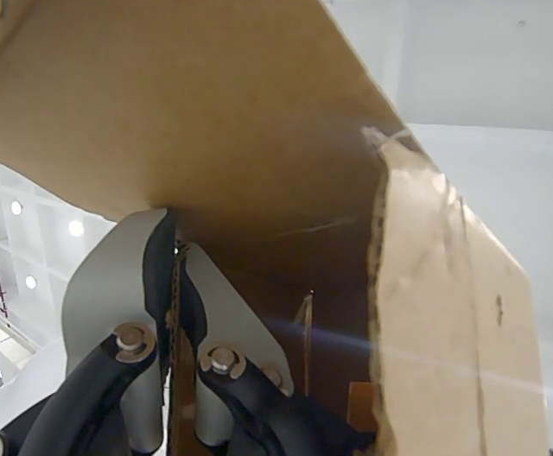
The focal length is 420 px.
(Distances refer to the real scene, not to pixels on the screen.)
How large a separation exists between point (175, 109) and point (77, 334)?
0.06m

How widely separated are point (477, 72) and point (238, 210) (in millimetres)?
5051

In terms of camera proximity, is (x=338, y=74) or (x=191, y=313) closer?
(x=338, y=74)

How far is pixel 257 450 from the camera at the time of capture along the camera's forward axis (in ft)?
0.25

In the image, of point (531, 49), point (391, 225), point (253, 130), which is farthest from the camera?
point (531, 49)

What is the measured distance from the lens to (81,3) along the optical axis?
0.239 ft

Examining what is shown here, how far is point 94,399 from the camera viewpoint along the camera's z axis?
0.07 metres

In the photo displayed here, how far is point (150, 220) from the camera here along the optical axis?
114mm

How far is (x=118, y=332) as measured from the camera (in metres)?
0.08

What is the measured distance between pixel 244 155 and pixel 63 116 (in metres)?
0.05

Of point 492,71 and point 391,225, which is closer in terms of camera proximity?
point 391,225

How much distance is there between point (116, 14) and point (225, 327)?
0.07m

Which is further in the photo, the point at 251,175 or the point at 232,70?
the point at 251,175

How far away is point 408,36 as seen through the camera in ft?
15.51

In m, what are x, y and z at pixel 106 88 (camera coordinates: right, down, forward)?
(-0.038, -0.032, 0.089)

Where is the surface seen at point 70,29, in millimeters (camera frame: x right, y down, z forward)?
(-40, -40, 77)

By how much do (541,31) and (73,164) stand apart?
509.7 cm

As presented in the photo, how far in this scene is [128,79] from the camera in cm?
8.7

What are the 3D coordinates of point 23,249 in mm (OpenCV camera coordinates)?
(-4787, 380, 7103)

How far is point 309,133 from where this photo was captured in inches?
3.73

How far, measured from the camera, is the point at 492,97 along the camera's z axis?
4523 mm

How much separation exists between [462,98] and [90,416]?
16.740 ft

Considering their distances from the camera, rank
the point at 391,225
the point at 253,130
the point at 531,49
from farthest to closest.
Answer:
the point at 531,49
the point at 253,130
the point at 391,225
